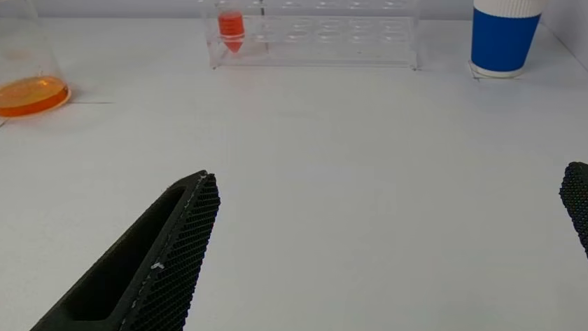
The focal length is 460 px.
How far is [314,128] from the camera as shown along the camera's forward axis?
0.422m

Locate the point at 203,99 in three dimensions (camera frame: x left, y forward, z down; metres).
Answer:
(0.089, 0.480, -0.065)

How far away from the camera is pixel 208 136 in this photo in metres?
0.422

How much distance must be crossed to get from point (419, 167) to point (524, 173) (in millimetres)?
84

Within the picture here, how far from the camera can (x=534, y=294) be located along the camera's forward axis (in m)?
0.248

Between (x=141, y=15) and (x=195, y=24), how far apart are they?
0.351 feet

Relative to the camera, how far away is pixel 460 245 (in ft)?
0.939

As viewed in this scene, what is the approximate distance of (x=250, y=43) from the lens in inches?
22.28

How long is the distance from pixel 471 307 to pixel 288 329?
4.11 inches

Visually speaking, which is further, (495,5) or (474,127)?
(495,5)

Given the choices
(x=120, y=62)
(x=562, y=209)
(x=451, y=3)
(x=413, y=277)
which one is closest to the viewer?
(x=413, y=277)

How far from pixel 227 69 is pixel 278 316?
35.0cm

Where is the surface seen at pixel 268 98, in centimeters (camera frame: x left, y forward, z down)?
(2.4, 47.5, -6.7)

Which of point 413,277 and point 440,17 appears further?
point 440,17

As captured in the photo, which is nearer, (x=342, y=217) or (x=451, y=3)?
(x=342, y=217)

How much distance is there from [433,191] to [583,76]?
284mm

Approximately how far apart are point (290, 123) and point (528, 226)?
0.749 ft

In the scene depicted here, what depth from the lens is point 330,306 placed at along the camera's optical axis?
10.10 inches

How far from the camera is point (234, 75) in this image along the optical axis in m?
0.528

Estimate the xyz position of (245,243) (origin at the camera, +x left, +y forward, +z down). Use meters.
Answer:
(0.031, 0.306, 0.052)

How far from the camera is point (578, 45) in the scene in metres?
0.513

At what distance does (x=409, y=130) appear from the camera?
0.408 meters

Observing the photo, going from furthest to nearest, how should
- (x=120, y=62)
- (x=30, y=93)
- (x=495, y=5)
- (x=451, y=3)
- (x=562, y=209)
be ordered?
(x=451, y=3), (x=120, y=62), (x=30, y=93), (x=495, y=5), (x=562, y=209)
